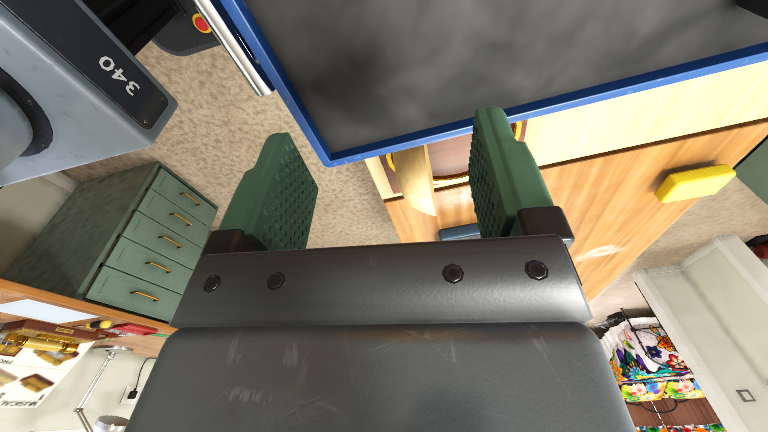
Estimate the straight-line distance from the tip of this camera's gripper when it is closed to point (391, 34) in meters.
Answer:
0.111

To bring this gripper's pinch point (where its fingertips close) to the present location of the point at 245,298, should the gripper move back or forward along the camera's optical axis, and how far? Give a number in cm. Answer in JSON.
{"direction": "back", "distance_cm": 6.1}

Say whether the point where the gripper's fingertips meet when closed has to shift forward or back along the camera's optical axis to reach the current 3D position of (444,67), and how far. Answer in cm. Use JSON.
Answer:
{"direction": "forward", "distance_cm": 7.8}

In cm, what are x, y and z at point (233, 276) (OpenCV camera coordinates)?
(-3.9, 1.6, 7.2)

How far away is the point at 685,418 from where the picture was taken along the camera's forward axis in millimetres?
4834

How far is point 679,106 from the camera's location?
432mm

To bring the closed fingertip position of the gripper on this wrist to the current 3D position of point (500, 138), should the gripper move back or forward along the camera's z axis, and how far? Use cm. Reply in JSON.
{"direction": "back", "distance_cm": 3.4}

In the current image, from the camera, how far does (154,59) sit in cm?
107.6

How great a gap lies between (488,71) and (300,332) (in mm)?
224

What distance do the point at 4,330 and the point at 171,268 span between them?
1.773ft

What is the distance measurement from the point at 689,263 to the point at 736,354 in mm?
842

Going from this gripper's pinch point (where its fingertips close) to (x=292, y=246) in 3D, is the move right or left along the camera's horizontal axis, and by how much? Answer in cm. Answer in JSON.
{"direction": "left", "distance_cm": 3.8}

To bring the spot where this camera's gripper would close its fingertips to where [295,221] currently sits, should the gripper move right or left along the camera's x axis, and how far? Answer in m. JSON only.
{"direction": "left", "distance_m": 0.038}

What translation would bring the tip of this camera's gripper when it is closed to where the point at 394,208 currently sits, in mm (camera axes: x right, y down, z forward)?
(23, 12, 481)

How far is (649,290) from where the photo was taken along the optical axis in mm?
2934

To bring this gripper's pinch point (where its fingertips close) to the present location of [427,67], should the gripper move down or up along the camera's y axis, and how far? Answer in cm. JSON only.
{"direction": "up", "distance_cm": 8.2}

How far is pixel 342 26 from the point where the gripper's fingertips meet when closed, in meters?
0.113

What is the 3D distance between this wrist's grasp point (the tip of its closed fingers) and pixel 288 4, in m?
0.125

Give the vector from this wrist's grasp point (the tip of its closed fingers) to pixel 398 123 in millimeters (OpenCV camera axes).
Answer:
(12, -53, 115)

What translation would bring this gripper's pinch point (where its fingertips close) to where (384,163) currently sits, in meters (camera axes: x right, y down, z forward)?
(0.001, -0.063, 0.354)
